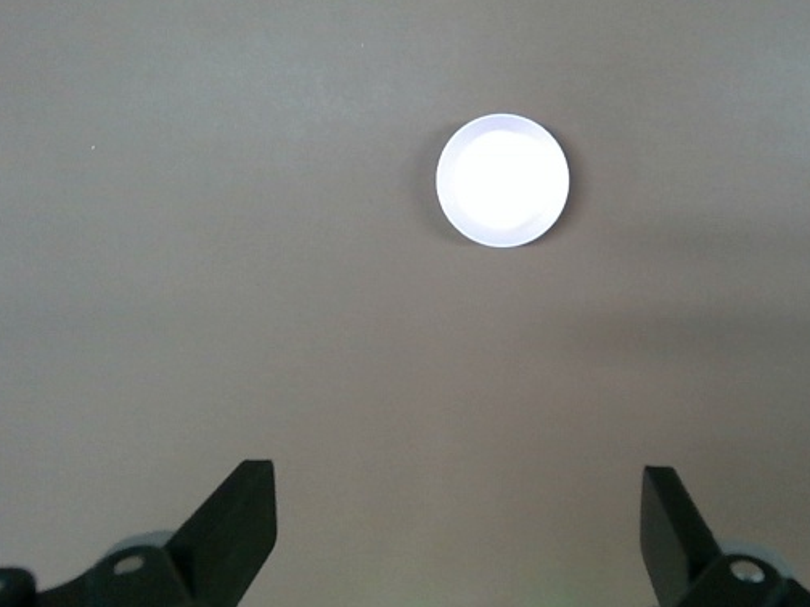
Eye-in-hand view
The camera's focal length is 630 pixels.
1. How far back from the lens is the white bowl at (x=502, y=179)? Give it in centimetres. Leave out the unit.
59.7
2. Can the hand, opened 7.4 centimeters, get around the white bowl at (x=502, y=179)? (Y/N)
N
